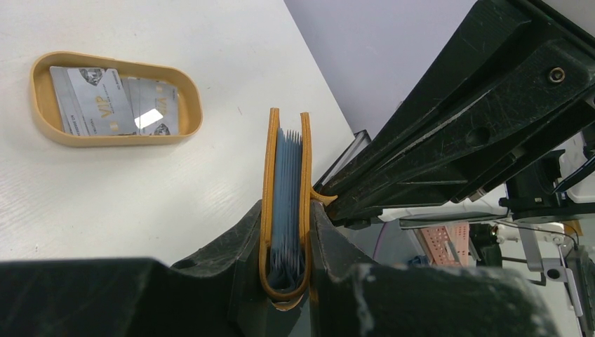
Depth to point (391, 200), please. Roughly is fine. That's 18 cm.
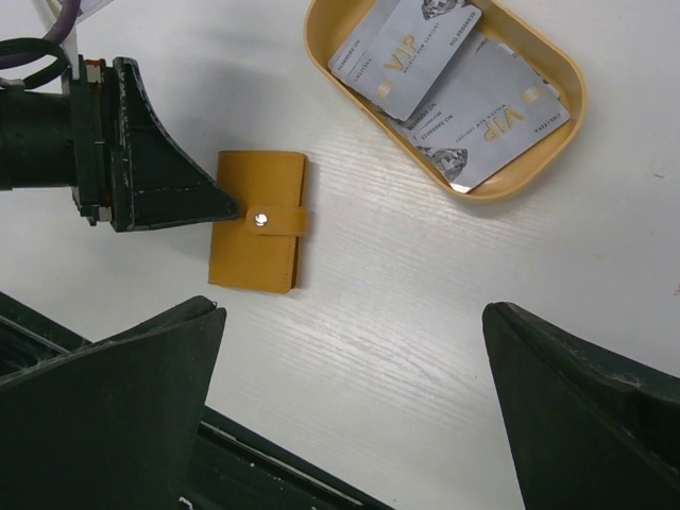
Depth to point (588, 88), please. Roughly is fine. That's 29 cm.
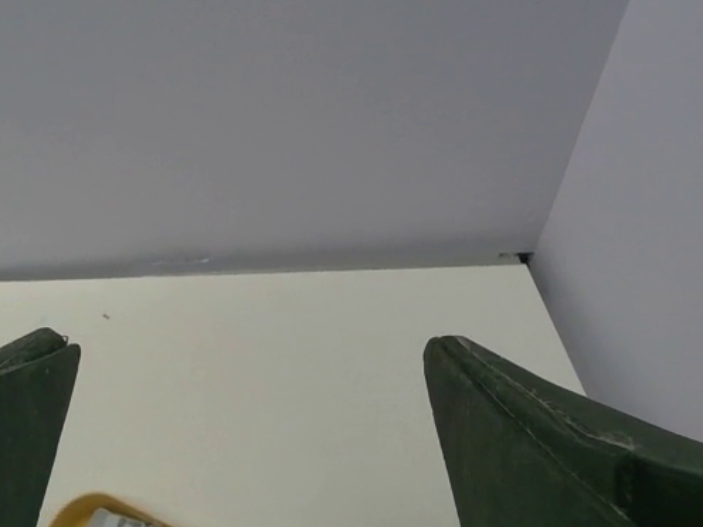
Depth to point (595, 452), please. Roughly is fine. That's 8 cm.
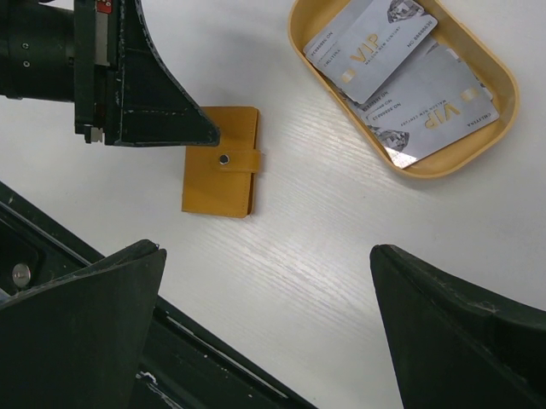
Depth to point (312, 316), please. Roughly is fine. That's 33 cm.
